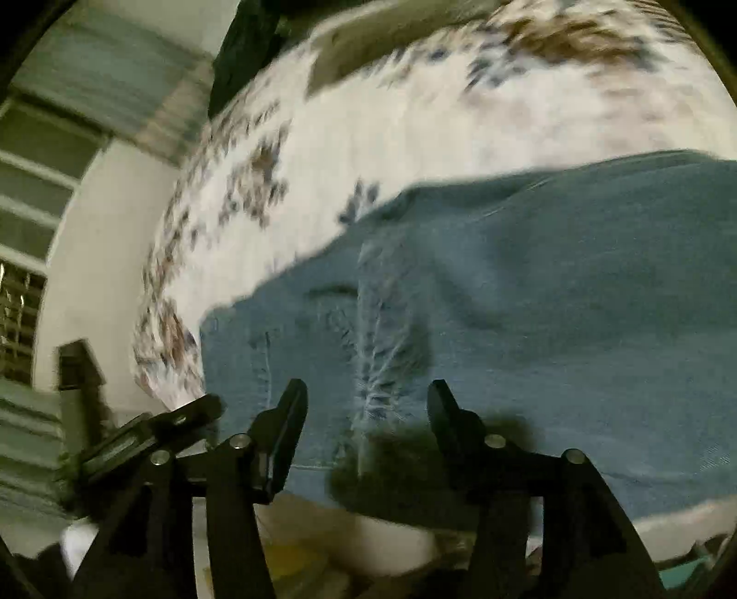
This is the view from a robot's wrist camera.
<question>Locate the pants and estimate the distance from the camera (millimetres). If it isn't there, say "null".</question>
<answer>(529, 295), 125mm</answer>
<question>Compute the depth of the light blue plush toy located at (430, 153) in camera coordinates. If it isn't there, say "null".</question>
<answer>null</answer>
